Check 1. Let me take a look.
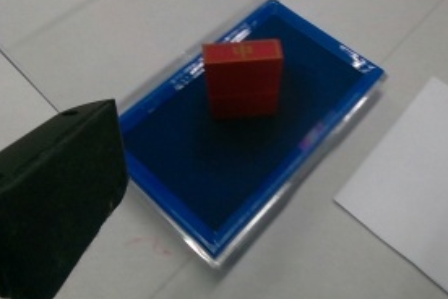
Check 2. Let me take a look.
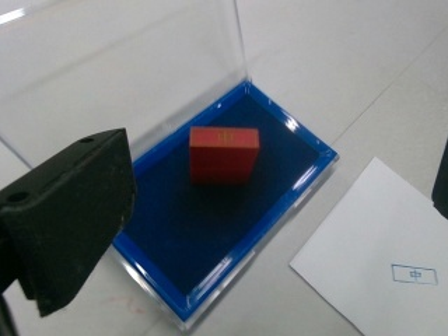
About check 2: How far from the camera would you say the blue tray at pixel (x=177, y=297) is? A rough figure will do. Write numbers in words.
Fifteen centimetres.
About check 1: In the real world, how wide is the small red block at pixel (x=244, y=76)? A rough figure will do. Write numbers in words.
Three centimetres.
